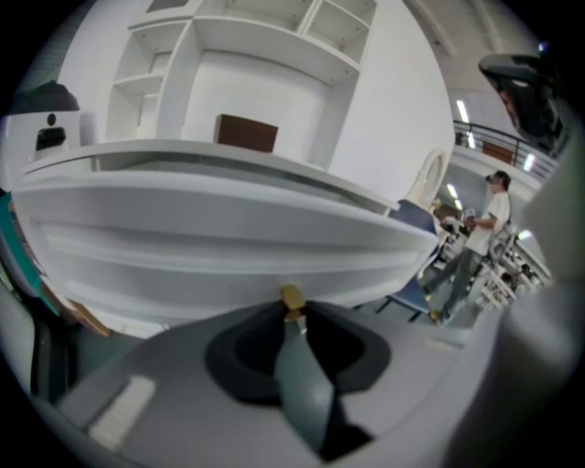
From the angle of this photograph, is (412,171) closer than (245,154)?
No

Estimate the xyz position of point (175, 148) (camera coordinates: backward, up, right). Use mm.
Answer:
(-116, 101, -138)

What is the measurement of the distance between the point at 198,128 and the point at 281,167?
665 mm

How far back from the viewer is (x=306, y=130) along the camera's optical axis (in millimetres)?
629

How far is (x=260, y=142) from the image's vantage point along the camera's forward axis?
15.86 inches

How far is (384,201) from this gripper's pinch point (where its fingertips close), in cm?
27.4

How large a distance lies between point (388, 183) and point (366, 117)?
0.58 metres

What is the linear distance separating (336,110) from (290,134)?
0.26 metres

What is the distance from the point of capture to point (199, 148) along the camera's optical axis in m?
0.13

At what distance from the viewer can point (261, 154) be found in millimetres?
156

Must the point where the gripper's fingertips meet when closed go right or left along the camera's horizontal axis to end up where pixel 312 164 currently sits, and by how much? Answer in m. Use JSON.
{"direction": "right", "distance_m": 0.085}

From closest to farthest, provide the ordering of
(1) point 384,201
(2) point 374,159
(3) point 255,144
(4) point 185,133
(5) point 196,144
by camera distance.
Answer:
(5) point 196,144 < (1) point 384,201 < (3) point 255,144 < (4) point 185,133 < (2) point 374,159

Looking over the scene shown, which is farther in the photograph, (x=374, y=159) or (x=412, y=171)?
(x=412, y=171)

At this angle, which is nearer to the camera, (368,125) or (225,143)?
(225,143)

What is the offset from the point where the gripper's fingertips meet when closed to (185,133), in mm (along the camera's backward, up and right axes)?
(-350, 529, -520)

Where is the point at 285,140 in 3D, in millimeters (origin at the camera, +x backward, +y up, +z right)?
(-631, 489, -42)

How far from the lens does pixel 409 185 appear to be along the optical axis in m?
1.11

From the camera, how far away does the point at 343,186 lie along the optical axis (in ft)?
0.70

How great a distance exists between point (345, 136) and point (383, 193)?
24.90 inches

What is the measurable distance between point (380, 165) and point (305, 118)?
668mm

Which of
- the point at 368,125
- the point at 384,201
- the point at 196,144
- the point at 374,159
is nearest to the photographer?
the point at 196,144

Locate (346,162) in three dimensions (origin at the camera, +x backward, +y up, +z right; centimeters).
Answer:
(-78.9, 46.3, 34.0)

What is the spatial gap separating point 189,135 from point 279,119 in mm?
442

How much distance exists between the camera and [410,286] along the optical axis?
58.3cm

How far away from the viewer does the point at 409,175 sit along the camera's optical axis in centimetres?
103.6

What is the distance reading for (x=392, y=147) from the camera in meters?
0.82
